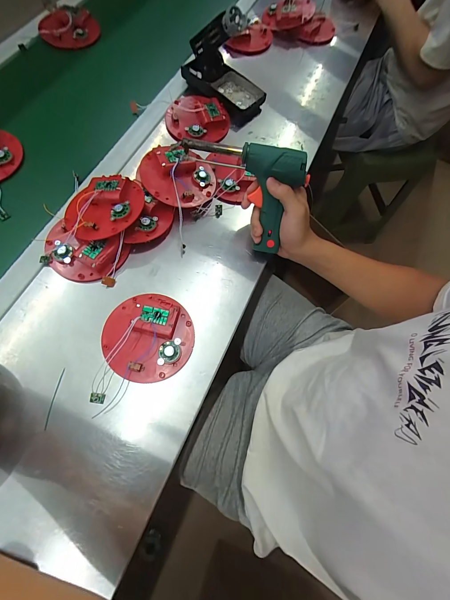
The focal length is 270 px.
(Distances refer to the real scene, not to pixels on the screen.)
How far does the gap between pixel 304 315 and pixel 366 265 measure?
0.558 feet

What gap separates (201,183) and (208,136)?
143 millimetres

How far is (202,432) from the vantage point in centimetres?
45.6

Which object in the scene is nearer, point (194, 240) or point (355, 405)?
point (355, 405)

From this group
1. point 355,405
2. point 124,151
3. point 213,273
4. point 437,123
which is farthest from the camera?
point 437,123

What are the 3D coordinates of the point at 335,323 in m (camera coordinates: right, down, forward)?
(0.227, 0.048, 0.557)

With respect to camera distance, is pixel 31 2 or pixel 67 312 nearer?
pixel 67 312

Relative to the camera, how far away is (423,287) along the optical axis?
0.411 m

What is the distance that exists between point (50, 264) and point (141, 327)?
17.7cm

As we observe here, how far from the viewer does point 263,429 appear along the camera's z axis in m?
0.422

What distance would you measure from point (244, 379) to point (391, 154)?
0.962m

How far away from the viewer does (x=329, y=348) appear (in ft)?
1.496

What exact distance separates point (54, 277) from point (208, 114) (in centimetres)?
40.3

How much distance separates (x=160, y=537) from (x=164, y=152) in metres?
1.094

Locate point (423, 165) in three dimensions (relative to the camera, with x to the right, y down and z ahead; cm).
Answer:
(76.4, -51.8, 103.9)

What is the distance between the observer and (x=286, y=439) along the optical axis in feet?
1.199

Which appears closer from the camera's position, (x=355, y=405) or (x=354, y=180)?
(x=355, y=405)

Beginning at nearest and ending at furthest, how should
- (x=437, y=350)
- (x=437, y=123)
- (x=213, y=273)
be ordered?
(x=437, y=350), (x=213, y=273), (x=437, y=123)

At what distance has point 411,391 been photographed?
0.230 metres

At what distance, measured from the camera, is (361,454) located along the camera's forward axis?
0.242 meters

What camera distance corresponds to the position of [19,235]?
1.553 feet

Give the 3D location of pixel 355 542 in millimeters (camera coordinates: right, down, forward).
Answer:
(98, 183, 203)

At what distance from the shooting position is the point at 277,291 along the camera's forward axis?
57.6cm
